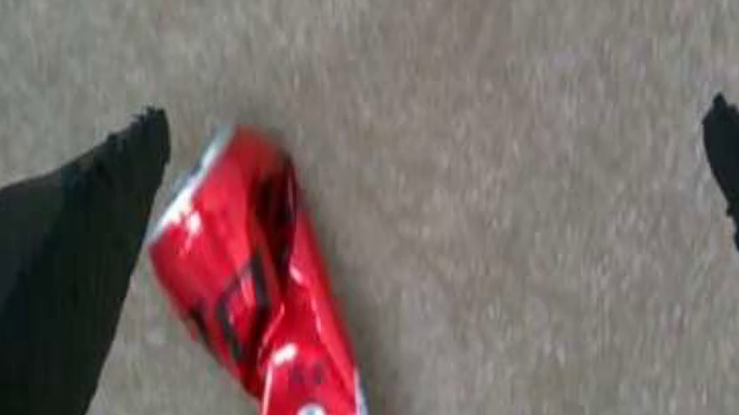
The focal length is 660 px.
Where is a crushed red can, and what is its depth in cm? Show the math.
Pixel: (234, 248)
Endpoints: (213, 356), (339, 316)
Apparent size = √((339 − 213)² + (356 − 316)²) = 132 px
Physical size ≈ 4.8 cm
Distance = focal length × physical size ÷ apparent size = 660 × 4.8 ÷ 132 = 24.0 cm
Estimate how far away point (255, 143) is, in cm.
25.7
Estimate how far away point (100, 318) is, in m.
0.10
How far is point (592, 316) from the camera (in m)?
0.27
